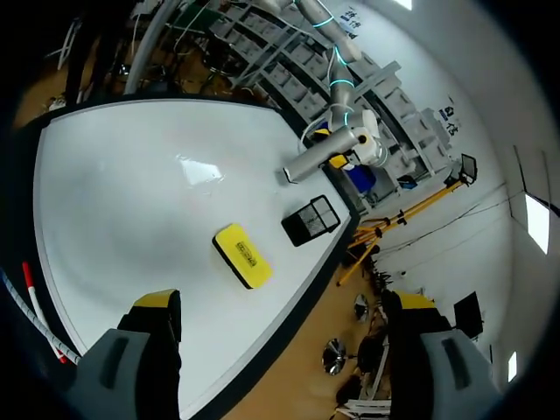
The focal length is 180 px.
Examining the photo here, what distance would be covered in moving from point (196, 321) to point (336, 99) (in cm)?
74.9

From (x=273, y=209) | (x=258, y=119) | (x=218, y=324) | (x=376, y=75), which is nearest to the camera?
(x=218, y=324)

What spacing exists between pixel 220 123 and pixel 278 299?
46.1cm

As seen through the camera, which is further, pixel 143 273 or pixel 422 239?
pixel 422 239

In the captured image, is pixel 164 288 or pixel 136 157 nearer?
pixel 164 288

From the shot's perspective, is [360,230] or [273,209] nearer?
[273,209]

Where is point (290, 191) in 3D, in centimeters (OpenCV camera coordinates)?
(1.8, -6.5, 52.1)

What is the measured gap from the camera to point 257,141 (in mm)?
527

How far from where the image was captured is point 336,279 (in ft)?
5.93

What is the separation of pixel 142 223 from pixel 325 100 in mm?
2168

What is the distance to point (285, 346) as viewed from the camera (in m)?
0.28

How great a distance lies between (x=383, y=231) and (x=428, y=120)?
1367 millimetres

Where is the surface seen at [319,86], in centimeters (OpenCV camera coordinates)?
(40.6, -147.3, 172.9)

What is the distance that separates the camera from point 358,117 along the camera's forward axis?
1.711 ft

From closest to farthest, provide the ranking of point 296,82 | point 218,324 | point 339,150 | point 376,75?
point 218,324 < point 339,150 < point 376,75 < point 296,82

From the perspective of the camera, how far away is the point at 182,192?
288mm

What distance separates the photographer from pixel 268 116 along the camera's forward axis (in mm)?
666

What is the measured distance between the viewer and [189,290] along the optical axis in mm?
225

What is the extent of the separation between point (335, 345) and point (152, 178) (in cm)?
177.2

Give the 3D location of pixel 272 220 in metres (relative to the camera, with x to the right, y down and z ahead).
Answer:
(-0.027, 0.013, 0.414)

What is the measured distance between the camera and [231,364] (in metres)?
0.20

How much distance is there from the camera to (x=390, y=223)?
1.84m

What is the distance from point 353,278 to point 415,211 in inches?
42.15
